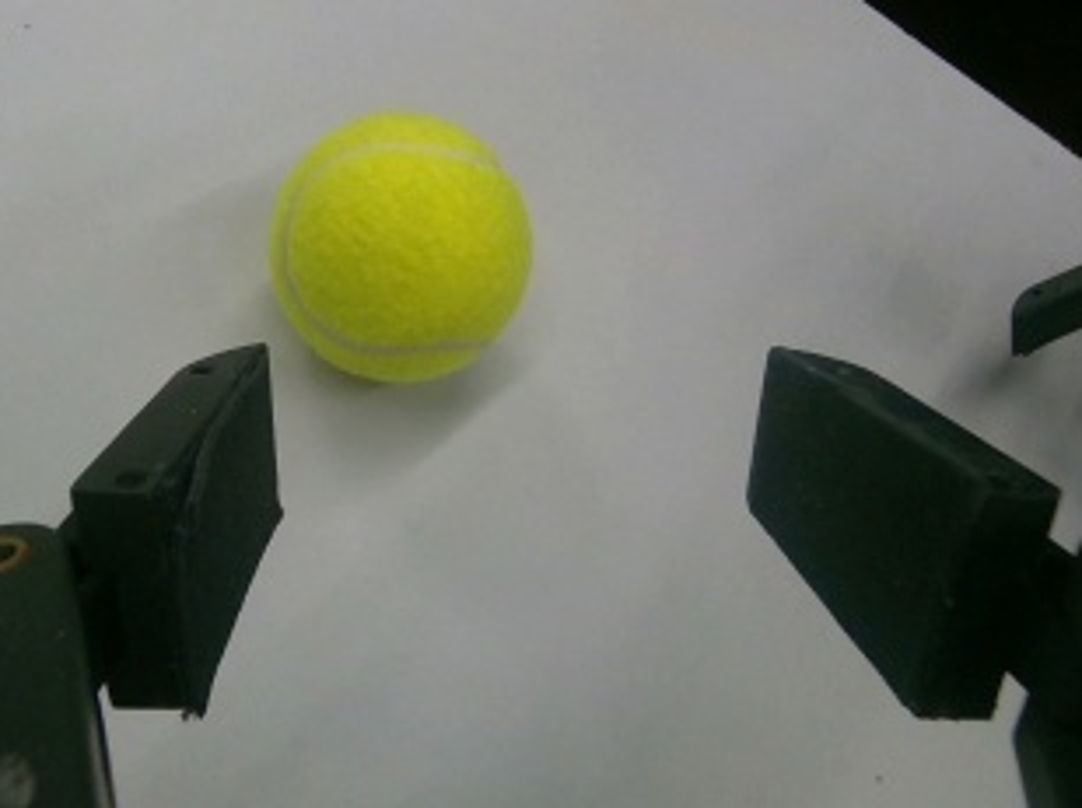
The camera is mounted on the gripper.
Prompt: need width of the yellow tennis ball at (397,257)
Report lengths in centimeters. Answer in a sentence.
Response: The real width of the yellow tennis ball at (397,257) is roughly 6.2 cm.

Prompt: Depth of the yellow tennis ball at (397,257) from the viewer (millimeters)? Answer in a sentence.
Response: From the viewpoint of this photo, the yellow tennis ball at (397,257) is 164 mm away.

